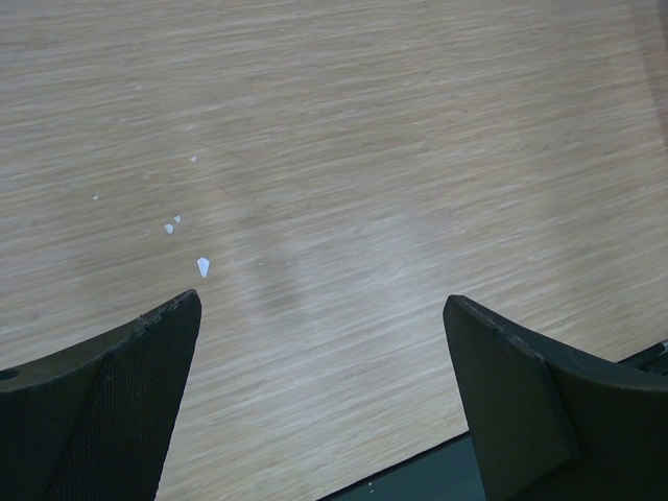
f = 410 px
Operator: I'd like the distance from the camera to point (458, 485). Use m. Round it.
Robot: Roughly 0.39 metres.
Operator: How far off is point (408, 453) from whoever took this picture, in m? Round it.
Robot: Roughly 0.38 metres.
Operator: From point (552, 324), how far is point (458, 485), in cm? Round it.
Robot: Roughly 19 centimetres.
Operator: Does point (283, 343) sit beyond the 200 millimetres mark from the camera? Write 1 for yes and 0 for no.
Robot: 1
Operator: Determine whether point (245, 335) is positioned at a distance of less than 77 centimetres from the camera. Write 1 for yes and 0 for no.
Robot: 1
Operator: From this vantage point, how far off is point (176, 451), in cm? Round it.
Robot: Roughly 33 centimetres.
